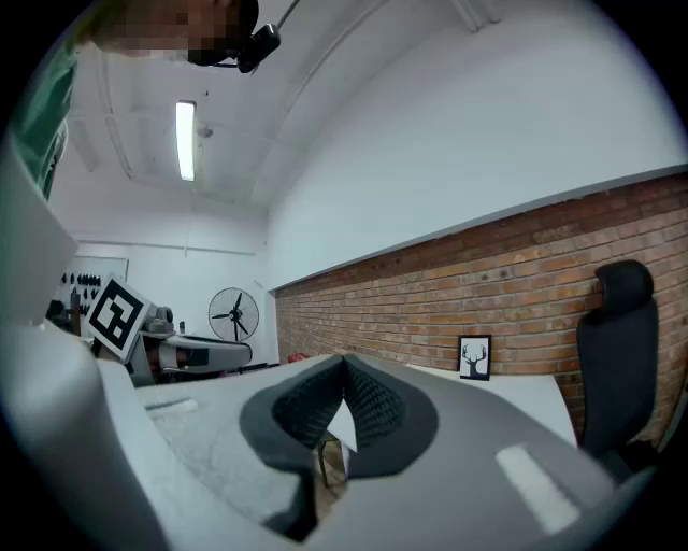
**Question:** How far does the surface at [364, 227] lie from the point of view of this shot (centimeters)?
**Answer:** 100 cm

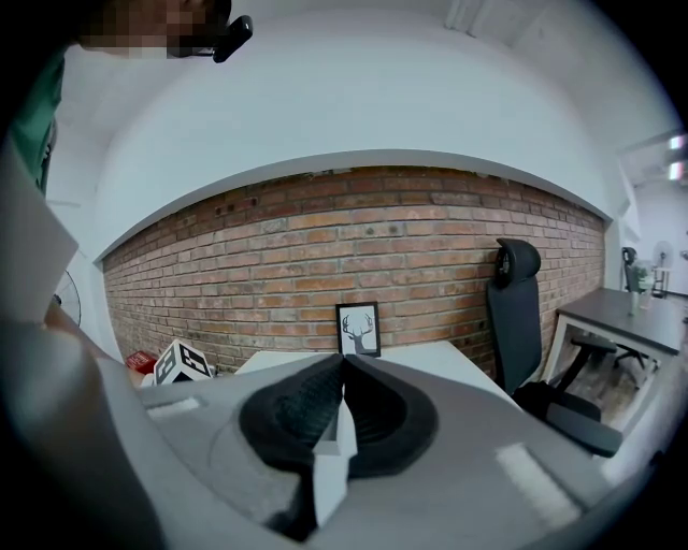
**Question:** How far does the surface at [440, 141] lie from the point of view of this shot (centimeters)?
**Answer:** 40 cm

